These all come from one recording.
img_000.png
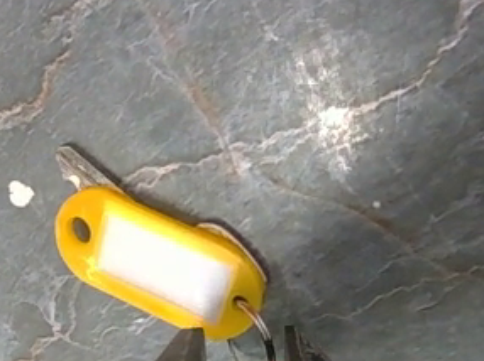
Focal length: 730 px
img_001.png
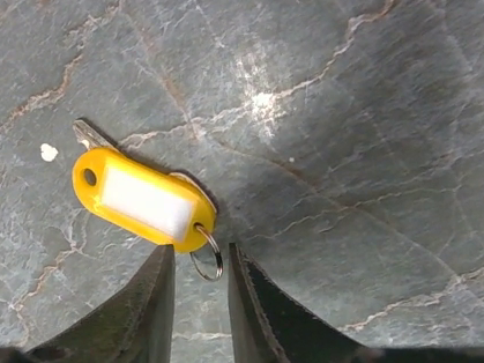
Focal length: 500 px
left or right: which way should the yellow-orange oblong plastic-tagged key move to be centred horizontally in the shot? Right.
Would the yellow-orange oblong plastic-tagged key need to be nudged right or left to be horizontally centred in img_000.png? Right.
